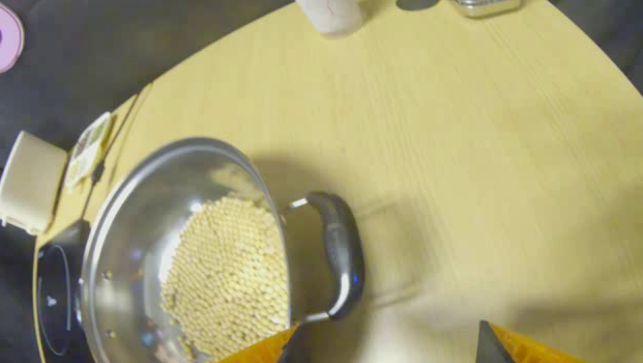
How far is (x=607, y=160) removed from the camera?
0.177 metres

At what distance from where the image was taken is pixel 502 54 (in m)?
0.260

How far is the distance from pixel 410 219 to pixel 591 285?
0.140m

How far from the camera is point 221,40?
53.3 centimetres

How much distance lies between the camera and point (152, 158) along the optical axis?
11.62 inches

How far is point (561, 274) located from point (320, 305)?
0.172 m

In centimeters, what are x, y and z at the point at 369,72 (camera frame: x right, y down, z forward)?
(4.5, -12.7, 32.2)

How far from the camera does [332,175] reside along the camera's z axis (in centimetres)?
28.2

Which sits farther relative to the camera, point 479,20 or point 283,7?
point 283,7

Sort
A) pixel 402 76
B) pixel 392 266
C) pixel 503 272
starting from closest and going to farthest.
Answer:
pixel 503 272, pixel 392 266, pixel 402 76

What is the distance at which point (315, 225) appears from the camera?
267mm

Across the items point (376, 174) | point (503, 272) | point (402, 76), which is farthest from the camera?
point (402, 76)

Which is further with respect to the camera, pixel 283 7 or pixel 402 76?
pixel 283 7

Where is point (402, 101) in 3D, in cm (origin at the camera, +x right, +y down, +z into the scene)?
(7.0, -8.3, 28.6)

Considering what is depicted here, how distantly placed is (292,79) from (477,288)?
0.313 m

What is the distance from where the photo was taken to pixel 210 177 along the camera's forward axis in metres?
0.306

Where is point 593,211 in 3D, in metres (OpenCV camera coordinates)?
(0.182, 0.021, 0.169)

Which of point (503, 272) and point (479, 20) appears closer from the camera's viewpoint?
point (503, 272)

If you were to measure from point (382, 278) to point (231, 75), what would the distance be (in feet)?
1.236

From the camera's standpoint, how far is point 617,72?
0.196m

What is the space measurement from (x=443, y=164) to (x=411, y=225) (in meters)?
0.059

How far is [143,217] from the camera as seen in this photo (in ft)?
1.040

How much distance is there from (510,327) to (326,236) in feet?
0.439
